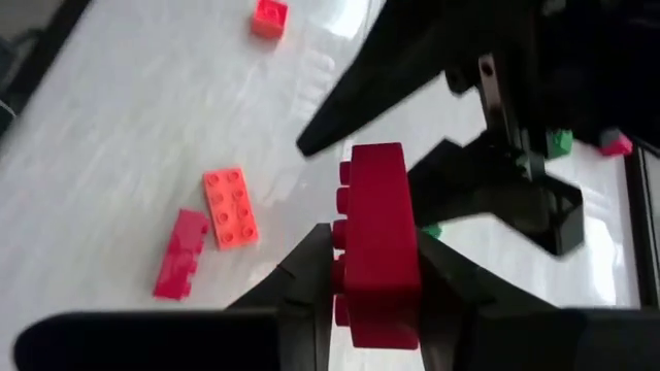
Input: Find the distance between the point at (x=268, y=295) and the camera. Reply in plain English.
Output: The camera is 6.3 cm from the point at (x=268, y=295).
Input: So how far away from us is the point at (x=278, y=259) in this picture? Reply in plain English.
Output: 29.1 cm, roughly.
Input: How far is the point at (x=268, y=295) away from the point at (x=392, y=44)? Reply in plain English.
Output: ~9.3 cm
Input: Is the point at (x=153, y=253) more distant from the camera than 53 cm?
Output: no
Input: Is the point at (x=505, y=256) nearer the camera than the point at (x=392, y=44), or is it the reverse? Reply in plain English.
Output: The point at (x=392, y=44) sits closer.
